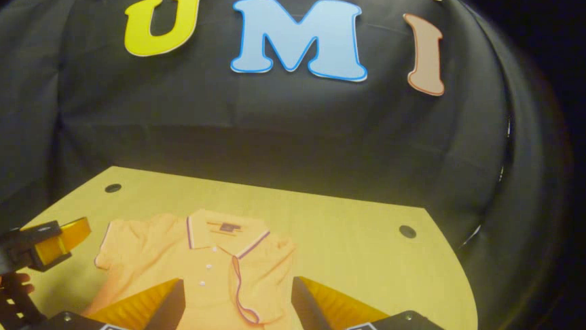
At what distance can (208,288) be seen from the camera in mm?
260

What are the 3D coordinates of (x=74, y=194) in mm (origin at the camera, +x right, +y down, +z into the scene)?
(-616, 78, 378)

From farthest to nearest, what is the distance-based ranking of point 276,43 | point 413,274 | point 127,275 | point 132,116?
point 132,116, point 276,43, point 413,274, point 127,275

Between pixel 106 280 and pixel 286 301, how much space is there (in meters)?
0.30

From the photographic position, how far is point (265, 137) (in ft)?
1.86

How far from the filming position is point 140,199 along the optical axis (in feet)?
1.44

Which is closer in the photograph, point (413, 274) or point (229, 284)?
point (229, 284)

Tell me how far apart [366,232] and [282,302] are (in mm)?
278

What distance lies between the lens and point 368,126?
554 mm

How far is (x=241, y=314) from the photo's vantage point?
0.701 ft

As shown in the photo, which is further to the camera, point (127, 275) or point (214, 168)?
point (214, 168)

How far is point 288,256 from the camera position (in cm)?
34.1

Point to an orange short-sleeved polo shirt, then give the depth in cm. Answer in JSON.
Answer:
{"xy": [210, 320], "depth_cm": 20.8}

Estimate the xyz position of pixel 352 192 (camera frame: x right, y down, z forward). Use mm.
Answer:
(176, 85, 618)

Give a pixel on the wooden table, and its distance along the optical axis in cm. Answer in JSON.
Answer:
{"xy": [366, 258], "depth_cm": 38.6}

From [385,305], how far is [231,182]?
0.53 metres

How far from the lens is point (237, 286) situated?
26.1 centimetres

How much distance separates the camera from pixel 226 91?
20.92 inches

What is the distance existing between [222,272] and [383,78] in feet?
2.04
